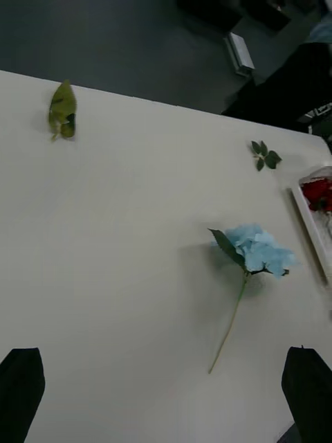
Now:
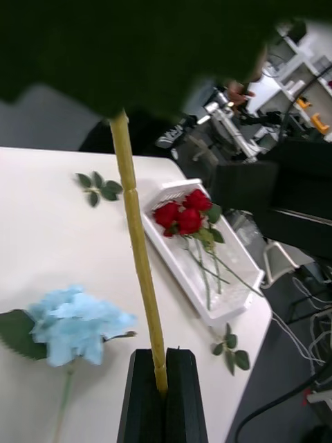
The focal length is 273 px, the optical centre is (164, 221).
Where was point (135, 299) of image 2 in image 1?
hidden
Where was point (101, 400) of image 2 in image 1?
[252, 310]
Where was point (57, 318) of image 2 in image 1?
[254, 241]
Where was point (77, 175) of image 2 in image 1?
[251, 142]
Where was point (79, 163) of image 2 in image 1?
[251, 131]
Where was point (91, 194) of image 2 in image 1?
[259, 160]
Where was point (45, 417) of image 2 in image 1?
[223, 304]
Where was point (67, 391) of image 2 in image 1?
[235, 295]
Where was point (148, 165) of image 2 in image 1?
[302, 141]
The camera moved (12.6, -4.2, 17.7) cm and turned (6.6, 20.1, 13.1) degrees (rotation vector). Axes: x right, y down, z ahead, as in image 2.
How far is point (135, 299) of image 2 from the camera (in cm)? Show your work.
Match in image 1: hidden, so can't triangulate
Depth ≈ 57.3 cm
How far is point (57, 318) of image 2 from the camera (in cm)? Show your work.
Match in image 1: (254, 241)
Lens distortion: small
Without the rotation = (254, 241) rotated by (-6.6, -20.1, -13.1) degrees = (162, 262)
Shift in x = 162 − 57 = 105 px
Pixels from centre = 162 − 164 = -2 px
Depth = (focal length × move right − pixels from centre × move ahead) / shift = (273 × 12.6 − (-2) × 17.7) / 105 = (3439.8 − (-35.4)) / 105 = 3475.2 / 105 = 33.1 cm
